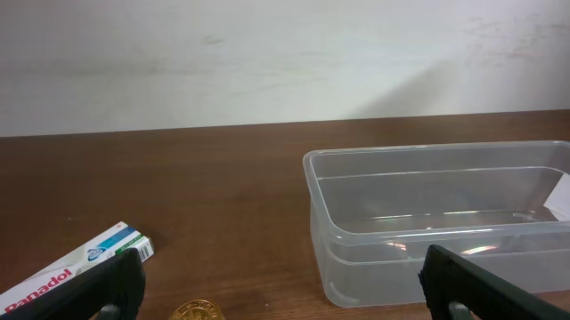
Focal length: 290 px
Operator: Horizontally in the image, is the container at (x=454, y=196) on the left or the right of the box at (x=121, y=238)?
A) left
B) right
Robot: B
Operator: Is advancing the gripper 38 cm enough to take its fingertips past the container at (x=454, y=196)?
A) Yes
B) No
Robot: A
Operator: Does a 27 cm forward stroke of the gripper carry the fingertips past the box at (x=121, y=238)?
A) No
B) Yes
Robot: B
